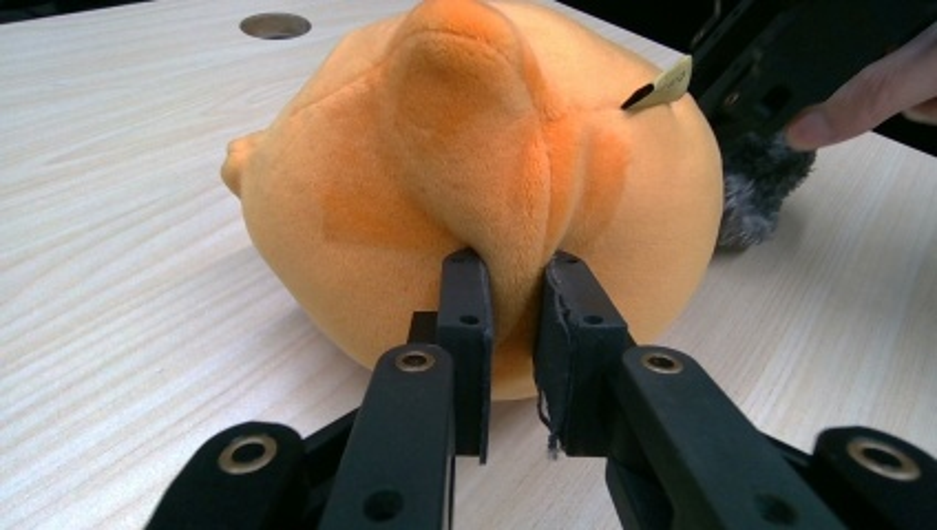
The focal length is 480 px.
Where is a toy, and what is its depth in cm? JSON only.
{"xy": [465, 166], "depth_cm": 8.7}
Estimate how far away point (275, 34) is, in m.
0.347
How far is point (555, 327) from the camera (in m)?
0.081
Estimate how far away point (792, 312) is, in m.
0.214
